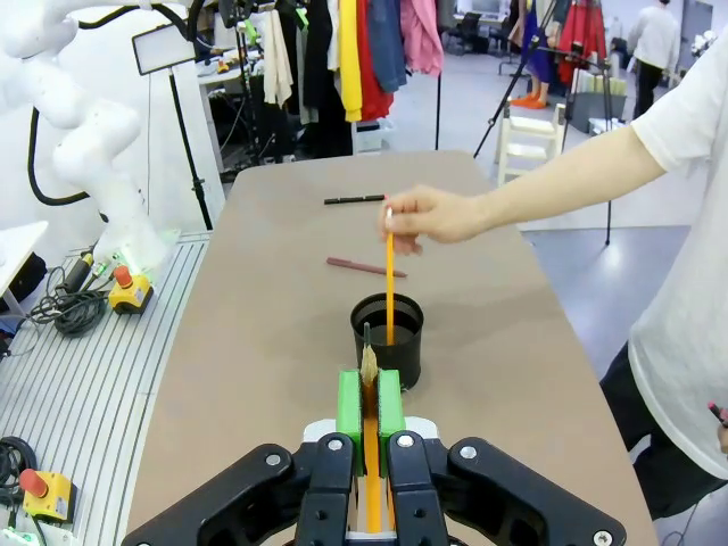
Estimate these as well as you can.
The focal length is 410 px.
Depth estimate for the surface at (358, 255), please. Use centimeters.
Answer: Approximately 72.1 cm.
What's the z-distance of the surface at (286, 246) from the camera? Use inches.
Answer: Approximately 29.8 in.
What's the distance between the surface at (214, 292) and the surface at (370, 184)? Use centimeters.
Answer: Approximately 43.4 cm.
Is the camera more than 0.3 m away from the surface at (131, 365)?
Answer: Yep.
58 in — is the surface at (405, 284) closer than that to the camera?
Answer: Yep.
